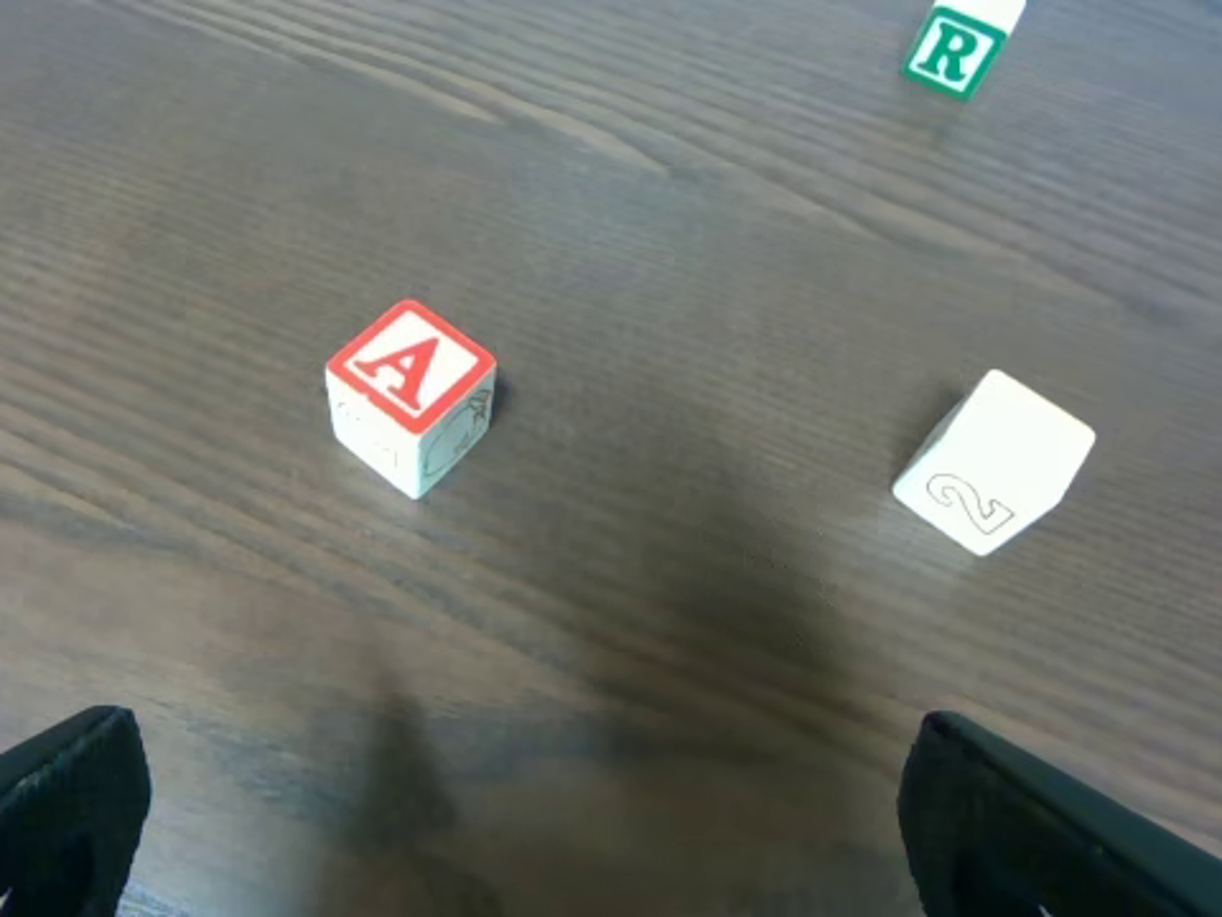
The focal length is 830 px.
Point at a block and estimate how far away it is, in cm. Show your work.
Position in the image: (1001, 457)
Opposite edges: (948, 532), (1043, 400)
Apparent span = √((1043 − 948)² + (532 − 400)²) = 163 px
Actual span ≈ 4.1 cm
Depth = focal length × actual span / apparent span = 830 × 4.1 / 163 = 20.9 cm
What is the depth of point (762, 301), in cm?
25.9
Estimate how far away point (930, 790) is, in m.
0.090
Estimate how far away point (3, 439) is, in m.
0.209
